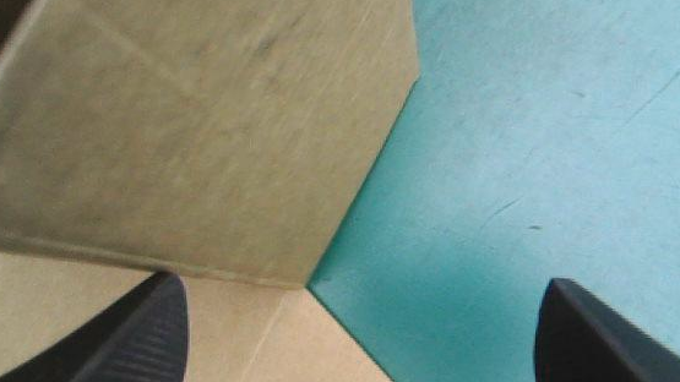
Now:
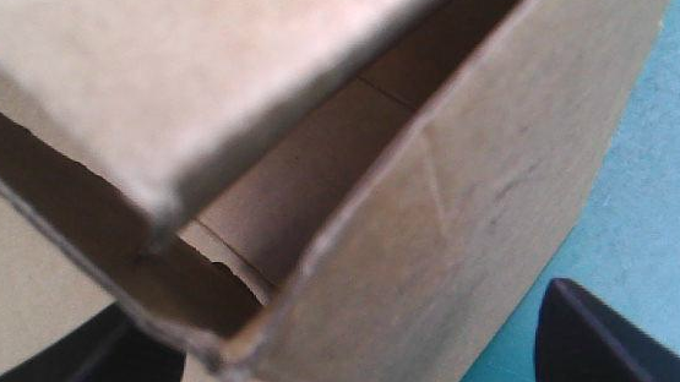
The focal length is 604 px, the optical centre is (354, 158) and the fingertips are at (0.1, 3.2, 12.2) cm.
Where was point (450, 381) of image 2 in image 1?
[318, 237]
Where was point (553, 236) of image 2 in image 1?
[383, 92]
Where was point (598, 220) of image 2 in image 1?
[435, 76]
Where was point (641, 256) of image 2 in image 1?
[473, 101]
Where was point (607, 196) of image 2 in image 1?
[440, 53]
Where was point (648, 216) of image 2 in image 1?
[477, 65]
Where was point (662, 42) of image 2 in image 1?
out of view
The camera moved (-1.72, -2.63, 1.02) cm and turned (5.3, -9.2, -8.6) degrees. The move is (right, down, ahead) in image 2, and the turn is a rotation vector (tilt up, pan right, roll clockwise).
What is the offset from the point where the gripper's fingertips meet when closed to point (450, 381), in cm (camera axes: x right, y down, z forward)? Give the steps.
Match in image 1: (318, 237)
Lens distortion: small
Corrected for the turn = (318, 237) rotated by (-5.3, 9.2, 8.6) degrees = (399, 296)
Disparity in y = 296 − 381 = -85 px
Pixels from centre = 296 − 158 = 138 px
Depth = (focal length × move down − pixels from centre × move ahead) ÷ disparity = (604 × (-2.63) − 138 × 1.02) ÷ (-85) = (-1588.52 − 140.76) ÷ (-85) = -1729.28 ÷ (-85) = 20.3 cm
Right of the camera = (x − centre x) × depth ÷ focal length = (450 − 354) × 20.3 ÷ 604 = 3.2 cm
Down from the camera = (y − centre y) × depth ÷ focal length = (381 − 158) × 20.3 ÷ 604 = 7.5 cm
From the fingertips = (right, down, depth) − fingertips = (3.2, 7.5, 20.3) − (0.1, 3.2, 12.2) = (3.1, 4.3, 8.1) cm
If I closed now, would that point be between the fingertips? no
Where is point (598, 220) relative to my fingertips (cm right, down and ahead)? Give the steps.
Match in image 1: (435, 76)
Lens distortion: small
Corrected for the turn = (435, 76) rotated by (-5.3, 9.2, 8.6) degrees = (543, 151)
Disparity in y = 151 − 220 = -69 px
Pixels from centre = 151 − 158 = -7 px
Depth = (focal length × move down − pixels from centre × move ahead) ÷ disparity = (604 × (-2.63) − (-7) × 1.02) ÷ (-69) = (-1588.52 − (-7.14)) ÷ (-69) = -1581.38 ÷ (-69) = 22.9 cm
Right of the camera = (x − centre x) × depth ÷ focal length = (598 − 354) × 22.9 ÷ 604 = 9.3 cm
Down from the camera = (y − centre y) × depth ÷ focal length = (220 − 158) × 22.9 ÷ 604 = 2.4 cm
From the fingertips = (right, down, depth) − fingertips = (9.3, 2.4, 22.9) − (0.1, 3.2, 12.2) = (9.2, -0.8, 10.7) cm
If I closed now, would that point be between the fingertips? no
